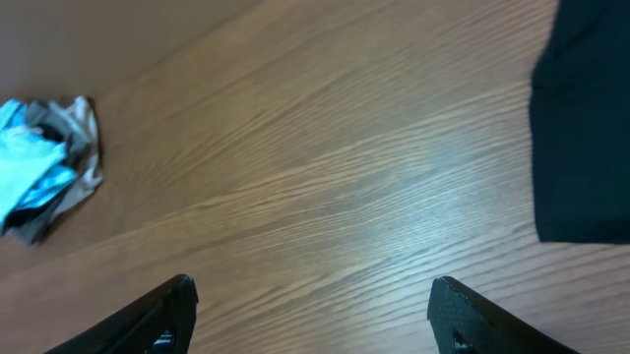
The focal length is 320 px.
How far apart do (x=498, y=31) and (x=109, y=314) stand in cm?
75.9

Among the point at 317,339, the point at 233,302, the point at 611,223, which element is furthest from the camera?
the point at 233,302

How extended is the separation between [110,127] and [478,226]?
2.513 ft

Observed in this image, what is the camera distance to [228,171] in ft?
1.77

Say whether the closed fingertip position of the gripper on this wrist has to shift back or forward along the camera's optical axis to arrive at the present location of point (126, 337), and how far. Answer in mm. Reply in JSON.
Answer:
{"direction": "back", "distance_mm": 33}

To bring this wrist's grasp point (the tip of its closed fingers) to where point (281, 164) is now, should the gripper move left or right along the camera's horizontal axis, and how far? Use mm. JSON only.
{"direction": "left", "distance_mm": 48}

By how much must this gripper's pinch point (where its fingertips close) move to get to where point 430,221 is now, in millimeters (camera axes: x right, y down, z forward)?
(142, 20, 288)

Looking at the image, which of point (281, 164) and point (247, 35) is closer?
point (281, 164)

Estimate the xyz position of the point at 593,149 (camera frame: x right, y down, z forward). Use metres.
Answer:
(0.292, -0.027, 0.329)

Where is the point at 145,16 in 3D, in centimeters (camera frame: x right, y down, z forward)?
(-31.9, -30.6, 60.5)

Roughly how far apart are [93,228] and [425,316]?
0.65m

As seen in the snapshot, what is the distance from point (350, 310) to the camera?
15.47 inches

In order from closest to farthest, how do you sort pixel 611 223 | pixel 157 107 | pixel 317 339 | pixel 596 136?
pixel 611 223 < pixel 596 136 < pixel 317 339 < pixel 157 107

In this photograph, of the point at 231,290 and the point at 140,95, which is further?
the point at 140,95

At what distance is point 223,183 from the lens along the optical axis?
0.54 metres

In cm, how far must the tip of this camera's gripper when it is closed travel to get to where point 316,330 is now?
34.9

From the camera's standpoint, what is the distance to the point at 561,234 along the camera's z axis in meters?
0.32

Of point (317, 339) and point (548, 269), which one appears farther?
point (317, 339)

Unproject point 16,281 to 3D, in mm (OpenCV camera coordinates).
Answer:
(-666, 239, 713)

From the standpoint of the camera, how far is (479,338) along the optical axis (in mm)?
69

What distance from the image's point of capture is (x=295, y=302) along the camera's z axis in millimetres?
425

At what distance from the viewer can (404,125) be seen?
43.1cm

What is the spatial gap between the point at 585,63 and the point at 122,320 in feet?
1.56

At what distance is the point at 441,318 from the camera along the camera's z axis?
88 millimetres

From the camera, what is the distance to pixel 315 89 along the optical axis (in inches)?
20.13

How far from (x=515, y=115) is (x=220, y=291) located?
18.23 inches

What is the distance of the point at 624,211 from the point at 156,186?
670 millimetres
